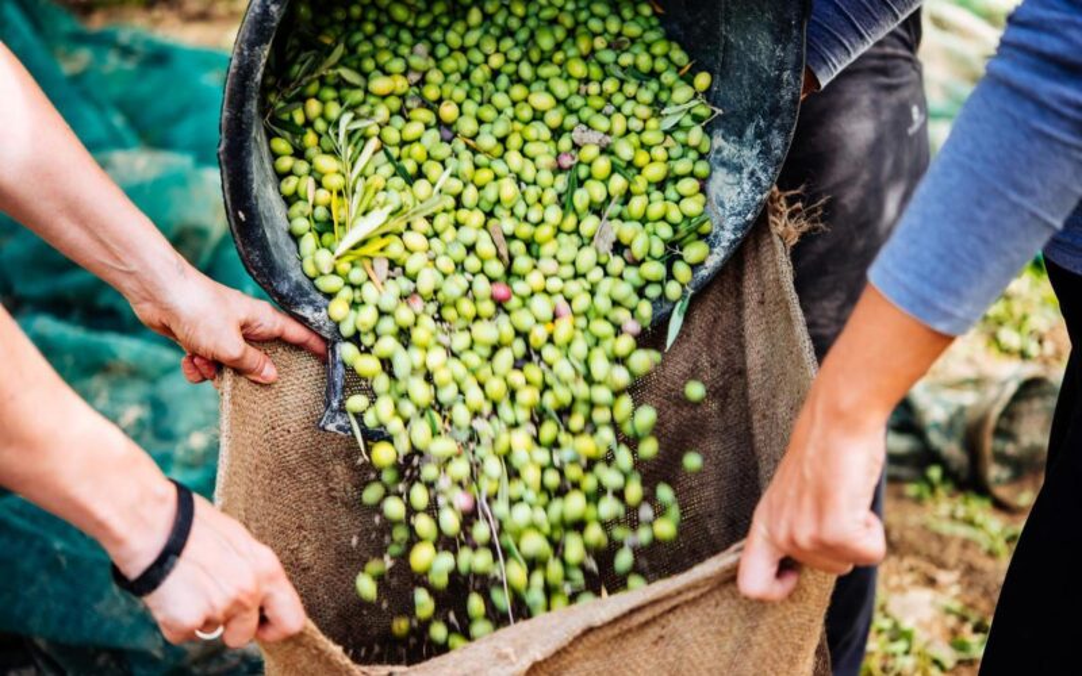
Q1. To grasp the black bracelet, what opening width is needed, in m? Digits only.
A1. 0.011

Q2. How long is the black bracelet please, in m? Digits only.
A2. 0.063

